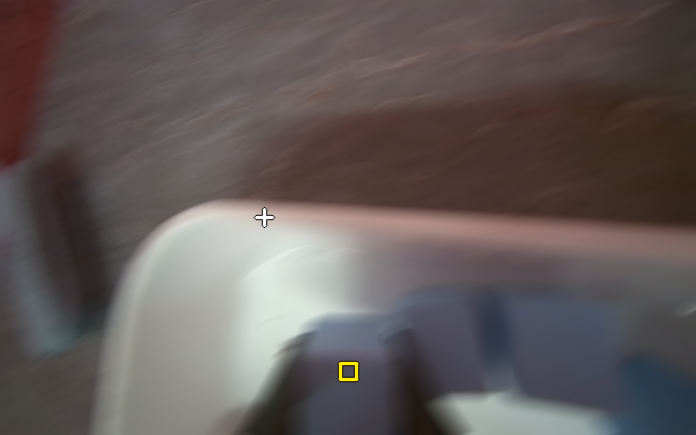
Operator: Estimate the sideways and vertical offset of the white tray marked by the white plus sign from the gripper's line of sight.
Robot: 2.6 cm left and 5.2 cm up
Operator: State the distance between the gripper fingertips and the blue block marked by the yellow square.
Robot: 2.4 cm
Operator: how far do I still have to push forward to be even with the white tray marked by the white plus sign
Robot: 0.7 cm
